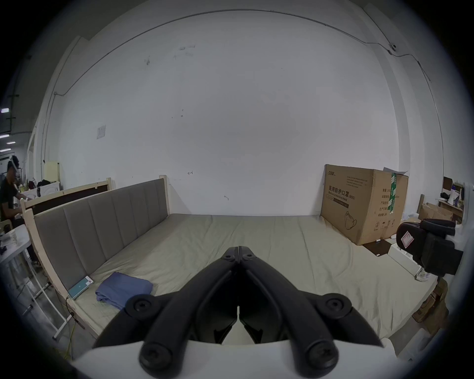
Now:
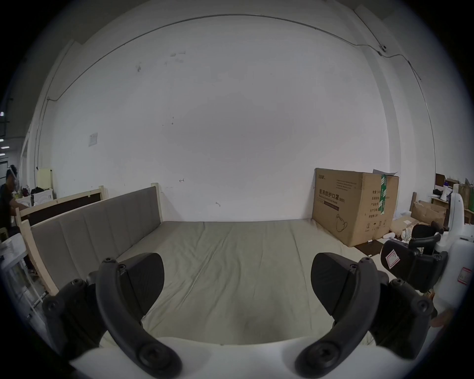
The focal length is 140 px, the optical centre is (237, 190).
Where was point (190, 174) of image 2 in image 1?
[199, 167]
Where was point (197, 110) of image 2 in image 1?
[207, 103]
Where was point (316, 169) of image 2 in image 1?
[326, 166]
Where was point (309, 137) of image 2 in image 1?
[320, 132]
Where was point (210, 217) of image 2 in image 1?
[218, 211]
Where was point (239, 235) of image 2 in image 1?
[247, 229]
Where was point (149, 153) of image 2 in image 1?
[158, 145]
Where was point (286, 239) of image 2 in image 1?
[295, 235]
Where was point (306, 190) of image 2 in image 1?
[316, 186]
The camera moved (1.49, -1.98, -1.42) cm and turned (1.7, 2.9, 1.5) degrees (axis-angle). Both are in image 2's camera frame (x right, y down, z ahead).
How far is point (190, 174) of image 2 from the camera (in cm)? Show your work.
Match in image 1: (199, 167)
Lens distortion: small
Without the rotation = (199, 167) rotated by (-1.7, -2.9, -1.5) degrees = (191, 172)
Shift in y = 172 - 174 = -2 px, too small to triangulate
Depth: about 121.8 cm
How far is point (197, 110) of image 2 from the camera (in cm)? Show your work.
Match in image 1: (207, 103)
Lens distortion: too large to triangulate
Depth: about 112.3 cm
